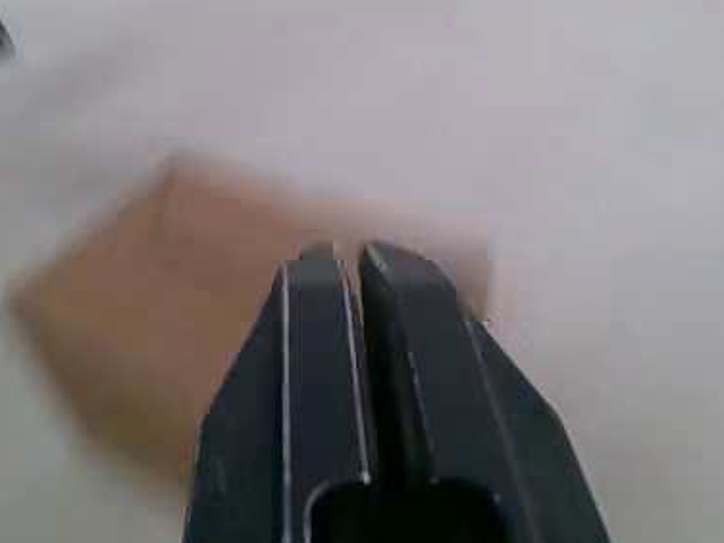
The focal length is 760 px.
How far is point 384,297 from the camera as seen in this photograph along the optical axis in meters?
0.079

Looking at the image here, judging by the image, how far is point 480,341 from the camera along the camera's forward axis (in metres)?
0.075

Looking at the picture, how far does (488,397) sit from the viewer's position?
6.9 cm

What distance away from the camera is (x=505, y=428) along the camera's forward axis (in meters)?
0.067

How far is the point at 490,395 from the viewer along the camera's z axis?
6.9cm

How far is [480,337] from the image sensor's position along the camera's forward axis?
2.95 inches
